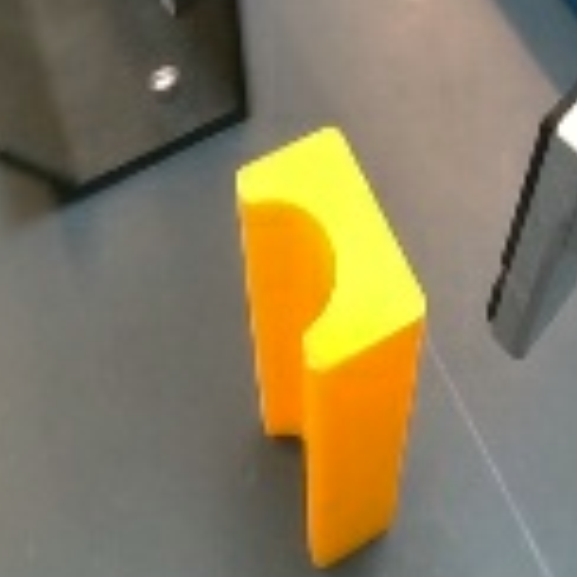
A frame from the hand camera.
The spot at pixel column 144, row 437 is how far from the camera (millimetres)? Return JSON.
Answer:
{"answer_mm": 265}
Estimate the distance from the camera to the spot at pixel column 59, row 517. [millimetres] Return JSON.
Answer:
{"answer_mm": 254}
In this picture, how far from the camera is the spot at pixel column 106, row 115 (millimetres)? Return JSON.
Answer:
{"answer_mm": 323}
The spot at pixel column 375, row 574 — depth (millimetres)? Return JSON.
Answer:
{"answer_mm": 242}
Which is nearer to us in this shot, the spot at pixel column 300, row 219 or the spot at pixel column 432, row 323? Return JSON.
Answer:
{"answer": "spot at pixel column 300, row 219"}
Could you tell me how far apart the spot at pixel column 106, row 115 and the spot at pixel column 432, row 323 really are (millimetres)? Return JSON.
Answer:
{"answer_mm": 155}
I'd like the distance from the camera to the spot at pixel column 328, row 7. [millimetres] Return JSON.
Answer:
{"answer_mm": 359}
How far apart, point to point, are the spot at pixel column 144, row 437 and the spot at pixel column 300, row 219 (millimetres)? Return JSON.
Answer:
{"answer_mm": 112}
